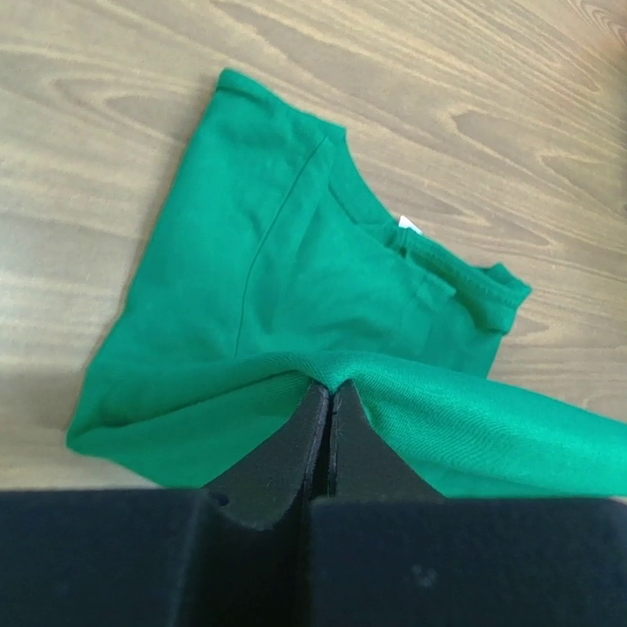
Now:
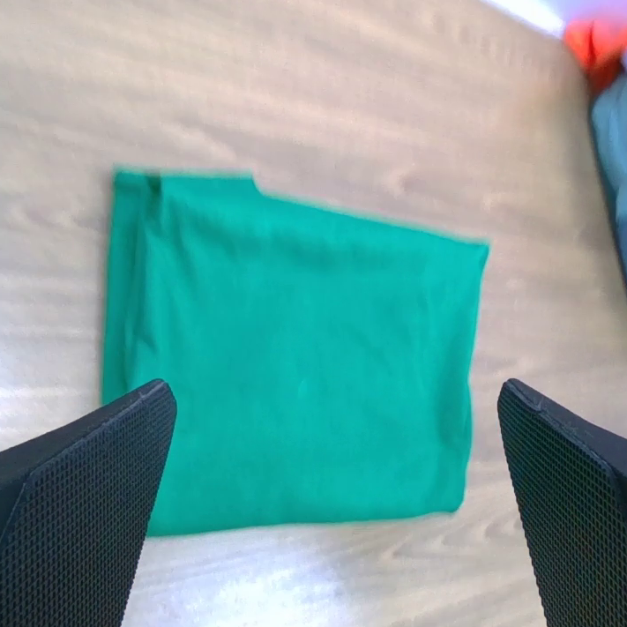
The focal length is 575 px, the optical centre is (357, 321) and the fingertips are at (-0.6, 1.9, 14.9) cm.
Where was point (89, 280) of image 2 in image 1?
[120, 173]
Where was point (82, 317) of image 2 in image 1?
[110, 212]
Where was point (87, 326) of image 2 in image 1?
[116, 223]
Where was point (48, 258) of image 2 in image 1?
[75, 140]
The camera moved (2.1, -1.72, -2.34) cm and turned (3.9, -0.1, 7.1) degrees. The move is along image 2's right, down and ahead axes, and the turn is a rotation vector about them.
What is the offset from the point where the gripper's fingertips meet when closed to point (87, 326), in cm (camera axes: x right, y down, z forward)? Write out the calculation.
Same point in image 1: (116, 223)
Lens distortion: small
Corrected for the turn = (116, 223) rotated by (-3.9, 0.1, -7.1) degrees = (111, 293)
Shift in y = 293 − 326 = -33 px
Pixels from centre = 293 − 321 = -28 px
Depth = (focal length × move down − pixels from centre × move ahead) / shift = (575 × (-1.72) − (-28) × (-2.34)) / (-33) = (-989 − 65.52) / (-33) = -1054.52 / (-33) = 32.0 cm
Right of the camera = (x − centre x) × depth / focal length = (87 − 357) × 32.0 / 575 = -15.0 cm
Down from the camera = (y − centre y) × depth / focal length = (326 − 321) × 32.0 / 575 = 0.3 cm
Offset = (right, down, depth) − fingertips = (-15.0, 0.3, 32.0) − (-0.6, 1.9, 14.9) = (-14.4, -1.6, 17.1) cm
Between the fingers? no
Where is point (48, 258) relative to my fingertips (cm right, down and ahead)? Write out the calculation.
Same point in image 1: (75, 140)
Lens distortion: small
Corrected for the turn = (75, 140) rotated by (-3.9, 0.1, -7.1) degrees = (63, 217)
Shift in y = 217 − 258 = -41 px
Pixels from centre = 217 − 321 = -104 px
Depth = (focal length × move down − pixels from centre × move ahead) / shift = (575 × (-1.72) − (-104) × (-2.34)) / (-41) = (-989 − 243.36) / (-41) = -1232.36 / (-41) = 30.1 cm
Right of the camera ≈ -16.4 cm
Down from the camera ≈ -3.3 cm
Offset = (right, down, depth) − fingertips = (-16.4, -3.3, 30.1) − (-0.6, 1.9, 14.9) = (-15.8, -5.2, 15.2) cm
Between the fingers? no
